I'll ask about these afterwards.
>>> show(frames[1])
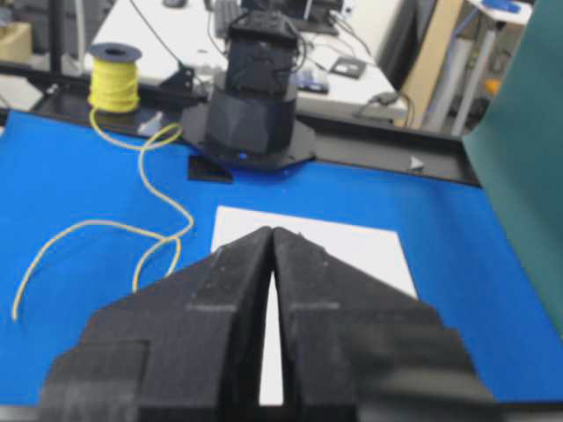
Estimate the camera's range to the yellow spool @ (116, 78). 86.2 cm.
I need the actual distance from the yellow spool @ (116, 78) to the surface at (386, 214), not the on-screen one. 45.2 cm.
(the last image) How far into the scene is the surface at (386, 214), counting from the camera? 75.7 cm.
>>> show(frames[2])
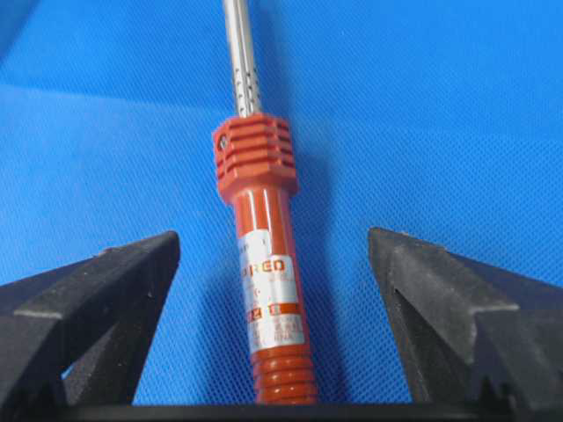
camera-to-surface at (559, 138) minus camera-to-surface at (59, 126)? -3.4 cm.
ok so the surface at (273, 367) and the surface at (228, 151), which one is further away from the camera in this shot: The surface at (228, 151).
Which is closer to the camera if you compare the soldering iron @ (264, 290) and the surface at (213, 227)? The soldering iron @ (264, 290).
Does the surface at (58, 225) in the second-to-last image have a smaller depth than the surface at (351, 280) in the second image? No.
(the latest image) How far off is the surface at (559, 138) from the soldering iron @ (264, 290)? 10.3 cm.
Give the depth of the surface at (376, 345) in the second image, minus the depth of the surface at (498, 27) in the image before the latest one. -253.3 cm.
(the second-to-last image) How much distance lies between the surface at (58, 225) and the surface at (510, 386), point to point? 47.8 cm.
